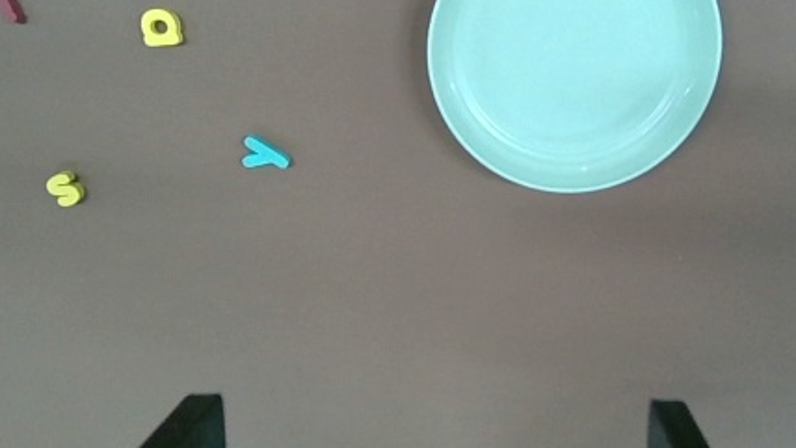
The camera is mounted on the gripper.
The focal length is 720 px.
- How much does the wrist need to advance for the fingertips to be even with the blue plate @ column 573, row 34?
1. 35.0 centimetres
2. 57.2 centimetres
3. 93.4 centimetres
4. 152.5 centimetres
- 1. 35.0 centimetres
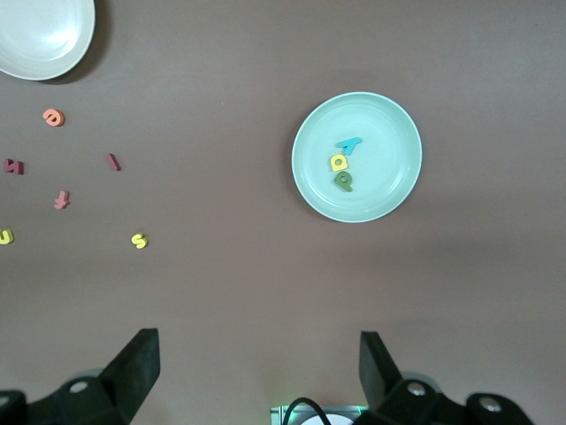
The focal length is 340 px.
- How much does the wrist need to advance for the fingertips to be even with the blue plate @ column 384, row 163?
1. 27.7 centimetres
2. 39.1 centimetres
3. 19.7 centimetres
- 2. 39.1 centimetres
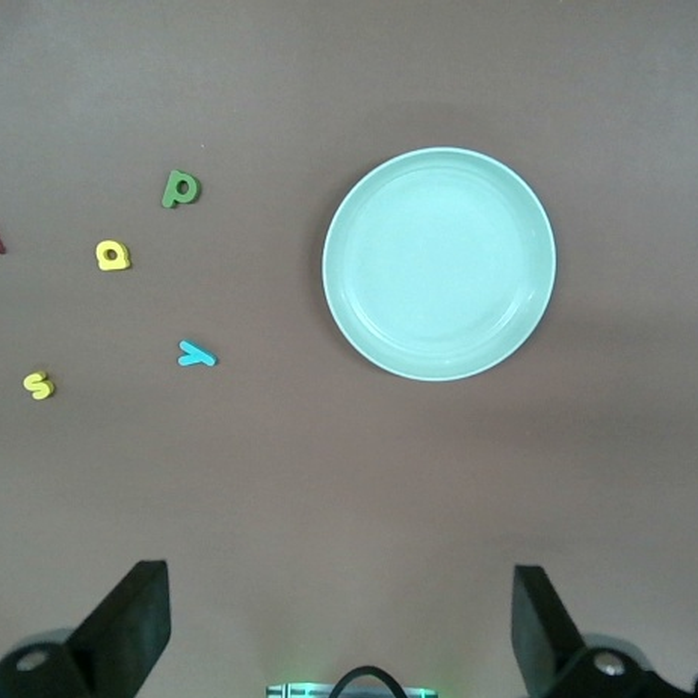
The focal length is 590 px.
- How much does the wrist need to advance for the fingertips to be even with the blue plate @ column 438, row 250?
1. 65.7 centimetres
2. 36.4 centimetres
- 2. 36.4 centimetres
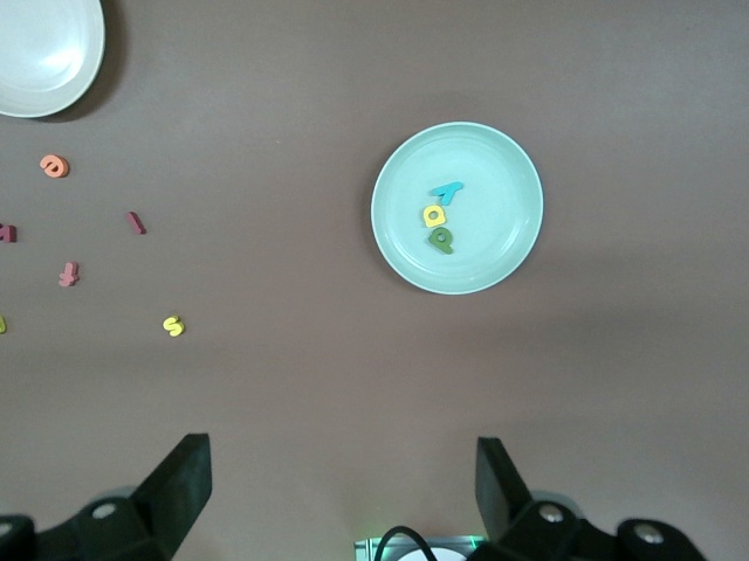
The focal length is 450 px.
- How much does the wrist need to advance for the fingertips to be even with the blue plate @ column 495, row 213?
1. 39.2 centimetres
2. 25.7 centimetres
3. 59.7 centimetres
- 1. 39.2 centimetres
